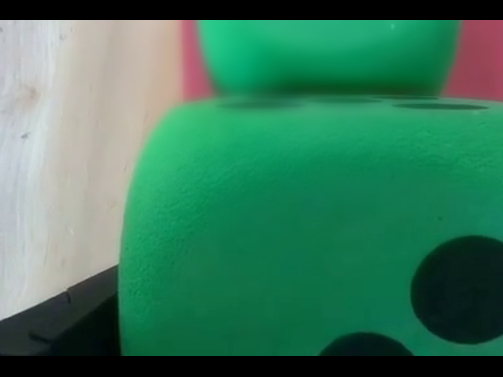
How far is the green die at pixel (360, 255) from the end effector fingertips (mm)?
49 mm
